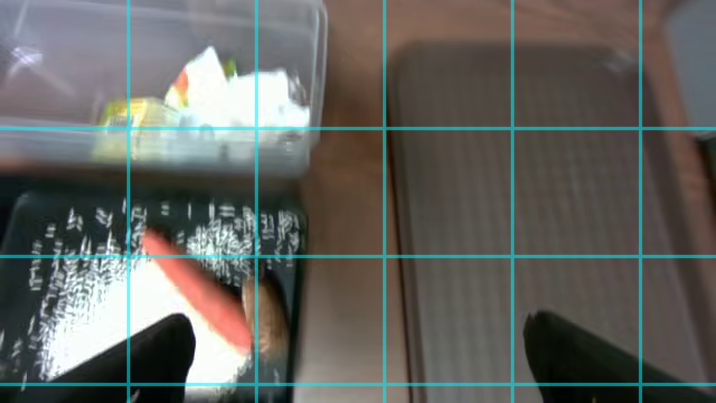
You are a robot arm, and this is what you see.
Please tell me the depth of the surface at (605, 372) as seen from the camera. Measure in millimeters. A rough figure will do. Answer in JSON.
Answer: {"answer_mm": 66}
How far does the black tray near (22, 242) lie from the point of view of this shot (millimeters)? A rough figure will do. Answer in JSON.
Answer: {"answer_mm": 311}
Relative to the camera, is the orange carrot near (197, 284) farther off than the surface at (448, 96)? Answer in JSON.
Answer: {"answer": false}
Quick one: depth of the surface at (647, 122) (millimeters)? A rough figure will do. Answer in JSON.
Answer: {"answer_mm": 406}
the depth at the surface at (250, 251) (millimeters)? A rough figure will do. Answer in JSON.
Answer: {"answer_mm": 327}
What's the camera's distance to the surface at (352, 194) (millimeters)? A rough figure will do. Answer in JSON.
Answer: {"answer_mm": 352}
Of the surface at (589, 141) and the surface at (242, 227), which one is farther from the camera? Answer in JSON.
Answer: {"answer": "surface at (589, 141)"}
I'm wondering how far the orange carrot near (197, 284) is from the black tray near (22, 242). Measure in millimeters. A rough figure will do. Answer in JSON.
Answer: {"answer_mm": 162}
